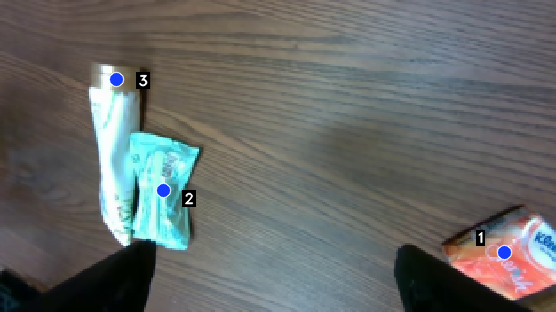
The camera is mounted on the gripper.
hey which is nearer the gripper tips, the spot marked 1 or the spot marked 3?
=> the spot marked 1
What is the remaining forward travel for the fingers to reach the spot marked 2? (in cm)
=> 18.6 cm
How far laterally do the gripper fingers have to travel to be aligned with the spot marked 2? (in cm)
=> left by 12.2 cm
